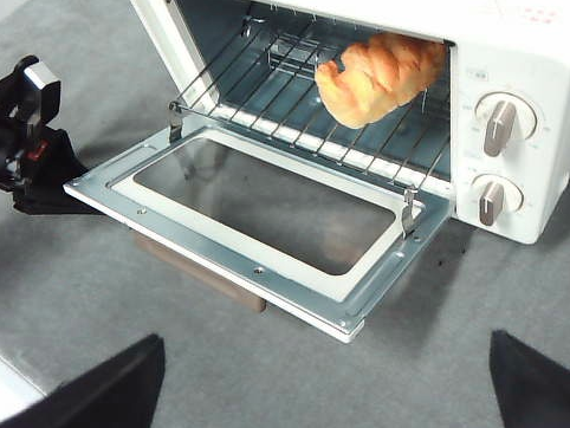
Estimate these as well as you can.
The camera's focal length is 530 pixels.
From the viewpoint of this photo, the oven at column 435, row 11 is 306 millimeters away.
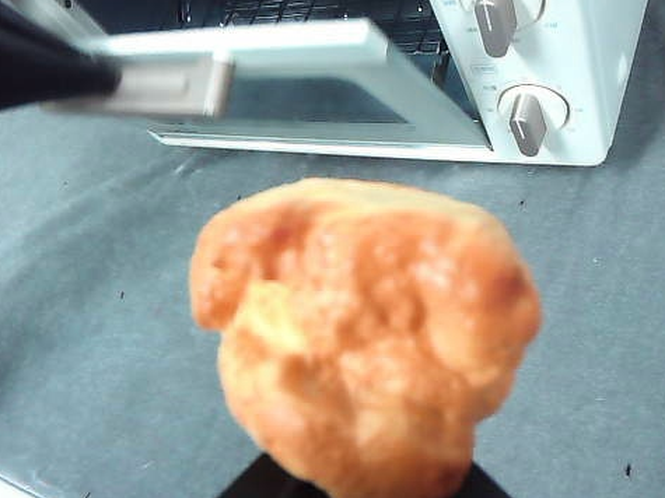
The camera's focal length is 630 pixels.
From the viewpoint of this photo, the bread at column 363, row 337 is 80 millimeters away.
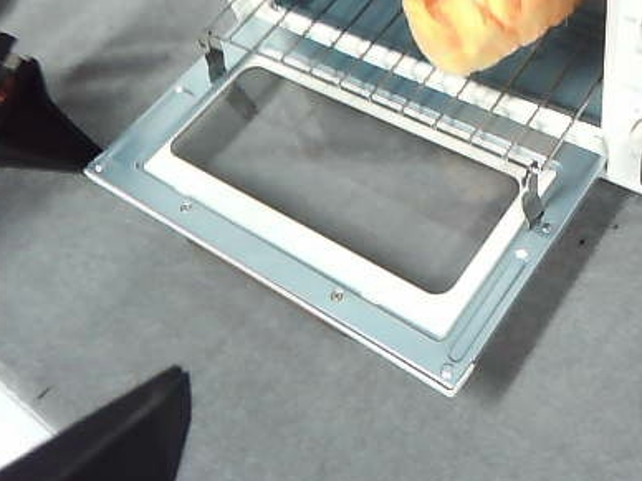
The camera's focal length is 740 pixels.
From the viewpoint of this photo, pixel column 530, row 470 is 370 millimeters away.
